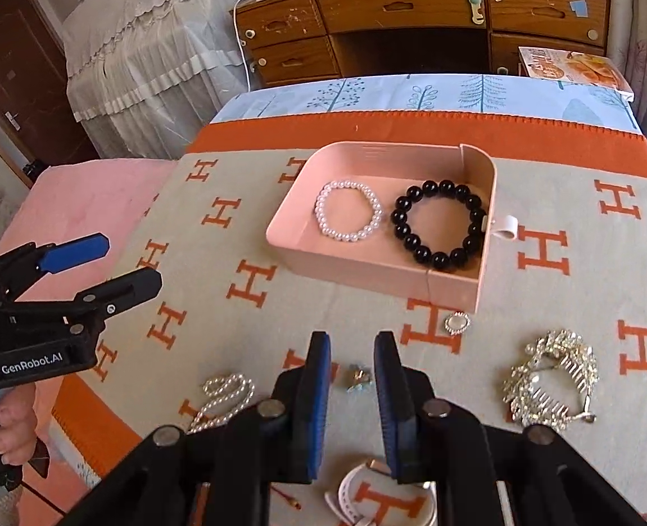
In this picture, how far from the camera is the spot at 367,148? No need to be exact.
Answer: approximately 317 millimeters
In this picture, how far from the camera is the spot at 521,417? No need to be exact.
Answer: approximately 186 millimeters
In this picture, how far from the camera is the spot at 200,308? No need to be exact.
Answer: approximately 334 millimeters
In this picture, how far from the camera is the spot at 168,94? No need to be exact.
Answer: approximately 1297 millimeters
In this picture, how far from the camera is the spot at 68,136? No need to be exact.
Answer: approximately 2453 millimeters
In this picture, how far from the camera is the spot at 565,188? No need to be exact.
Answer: approximately 264 millimeters
